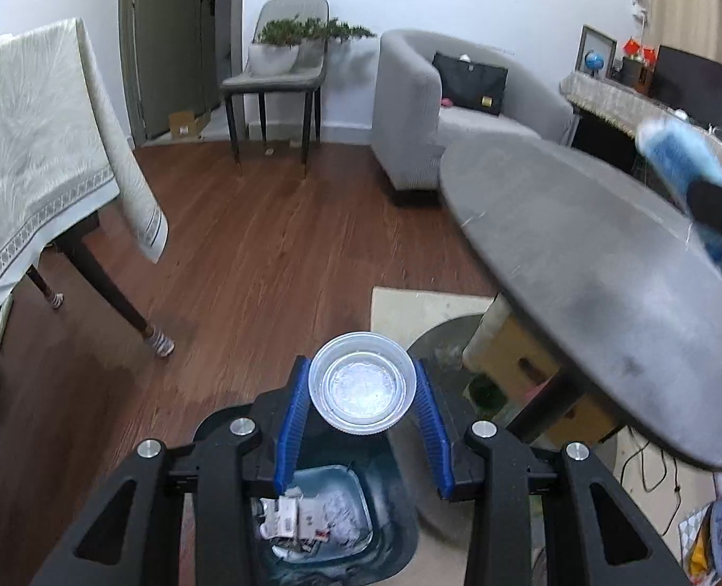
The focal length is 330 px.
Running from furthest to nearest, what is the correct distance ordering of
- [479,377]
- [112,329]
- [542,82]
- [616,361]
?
[542,82], [112,329], [479,377], [616,361]

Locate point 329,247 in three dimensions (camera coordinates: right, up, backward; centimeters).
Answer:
(-9.9, 14.1, -99.2)

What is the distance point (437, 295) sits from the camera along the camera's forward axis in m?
0.880

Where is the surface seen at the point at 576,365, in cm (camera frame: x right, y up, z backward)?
(10.2, -3.5, -12.6)

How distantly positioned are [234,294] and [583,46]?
79.01 inches

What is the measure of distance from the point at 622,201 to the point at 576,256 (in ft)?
0.680

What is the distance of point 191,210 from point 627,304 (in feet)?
4.249

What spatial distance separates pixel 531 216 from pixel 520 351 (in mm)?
124

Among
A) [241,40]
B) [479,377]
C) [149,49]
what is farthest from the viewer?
[149,49]

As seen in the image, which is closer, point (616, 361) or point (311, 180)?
point (616, 361)

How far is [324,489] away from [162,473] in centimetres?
54.8

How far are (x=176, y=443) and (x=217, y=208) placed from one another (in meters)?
0.874

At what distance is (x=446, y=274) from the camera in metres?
0.944

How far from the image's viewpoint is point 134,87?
139.9 centimetres

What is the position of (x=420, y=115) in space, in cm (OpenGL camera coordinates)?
(18.3, 54.0, -87.2)

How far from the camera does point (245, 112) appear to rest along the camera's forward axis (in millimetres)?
1530

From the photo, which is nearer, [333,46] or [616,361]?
[616,361]

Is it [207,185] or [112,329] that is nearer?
[112,329]

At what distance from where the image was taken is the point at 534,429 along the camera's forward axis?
214 mm

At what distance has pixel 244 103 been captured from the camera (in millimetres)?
1492

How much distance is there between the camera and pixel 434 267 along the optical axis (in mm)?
961

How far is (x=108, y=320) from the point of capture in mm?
715

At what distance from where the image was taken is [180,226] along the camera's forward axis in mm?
1027
